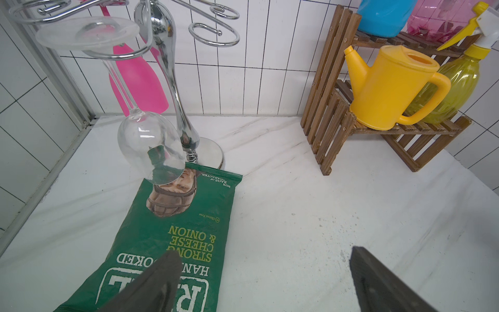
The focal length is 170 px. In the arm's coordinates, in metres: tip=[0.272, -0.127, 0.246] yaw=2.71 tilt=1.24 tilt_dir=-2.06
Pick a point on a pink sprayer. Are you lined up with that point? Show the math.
Pink sprayer: pixel (143, 82)
Going straight down, the gripper lands at: (235, 307)
Error right in the picture ≈ -0.201 m
Error up in the picture ≈ 0.281 m
Picture right, in the arm's axes = (cos(yaw), sin(yaw)) = (cos(2.71), sin(2.71)) = (-0.908, 0.418)
Picture up, in the arm's axes = (-sin(yaw), cos(yaw)) = (-0.418, -0.908)
Move = error right * picture right + error up * picture up = -0.201 * (-0.908, 0.418) + 0.281 * (-0.418, -0.908) = (0.065, -0.339) m
New position = tip + move = (0.272, -0.127) + (0.065, -0.339) = (0.337, -0.466) m
Distance to move = sqrt(0.065^2 + (-0.339)^2) = 0.345 m
Lined up (within 0.02 m)? 0.345 >= 0.02, so no
